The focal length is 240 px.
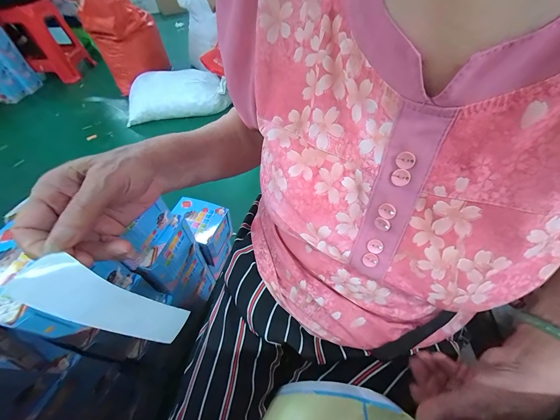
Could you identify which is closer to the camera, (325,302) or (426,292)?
(426,292)

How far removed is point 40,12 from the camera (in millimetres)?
1746

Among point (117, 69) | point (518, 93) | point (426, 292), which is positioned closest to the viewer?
point (518, 93)

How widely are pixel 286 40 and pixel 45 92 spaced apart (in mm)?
2325

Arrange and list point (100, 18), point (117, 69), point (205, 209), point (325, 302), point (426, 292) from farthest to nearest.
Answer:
point (117, 69), point (100, 18), point (205, 209), point (325, 302), point (426, 292)

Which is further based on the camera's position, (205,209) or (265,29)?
(205,209)

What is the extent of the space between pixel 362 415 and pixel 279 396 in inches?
3.99

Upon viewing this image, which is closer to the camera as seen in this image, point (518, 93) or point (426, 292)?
point (518, 93)

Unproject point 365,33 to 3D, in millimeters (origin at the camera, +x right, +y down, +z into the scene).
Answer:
(55, -114, 157)

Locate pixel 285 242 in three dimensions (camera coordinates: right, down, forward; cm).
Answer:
(0.6, 3.8, 28.8)

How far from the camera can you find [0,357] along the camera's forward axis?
32.5cm

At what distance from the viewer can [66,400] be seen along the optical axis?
405 mm

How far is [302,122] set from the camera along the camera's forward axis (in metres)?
0.215

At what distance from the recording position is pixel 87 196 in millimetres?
175

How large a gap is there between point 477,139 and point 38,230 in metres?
0.299

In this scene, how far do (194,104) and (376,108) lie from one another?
63.89 inches

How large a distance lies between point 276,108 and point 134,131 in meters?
1.660

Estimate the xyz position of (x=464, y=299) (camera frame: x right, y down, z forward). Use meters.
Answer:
(0.144, 0.070, 0.191)

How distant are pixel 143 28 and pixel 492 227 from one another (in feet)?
7.234

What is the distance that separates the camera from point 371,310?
0.251 metres

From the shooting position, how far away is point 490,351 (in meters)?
0.251

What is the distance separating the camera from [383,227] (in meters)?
0.198

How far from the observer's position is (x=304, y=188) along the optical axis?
0.709 feet
